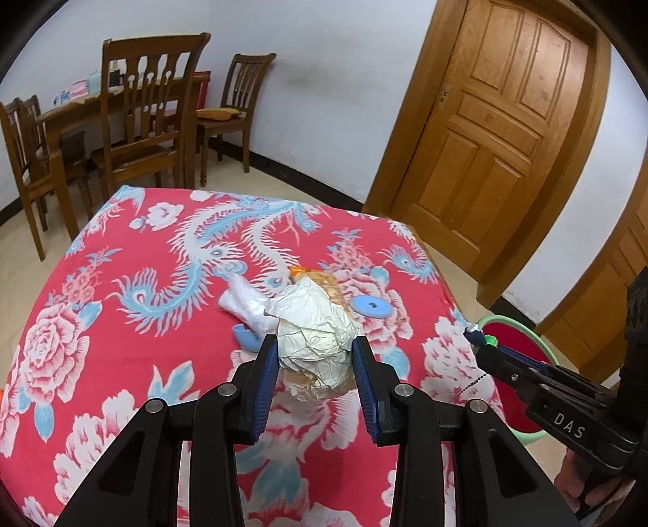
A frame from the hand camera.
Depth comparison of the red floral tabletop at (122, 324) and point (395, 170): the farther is point (395, 170).
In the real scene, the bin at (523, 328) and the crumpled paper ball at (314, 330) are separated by 477 millimeters, point to point.
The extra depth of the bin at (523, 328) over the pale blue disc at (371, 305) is 80 millimeters.
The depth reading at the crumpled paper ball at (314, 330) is 111 millimeters.
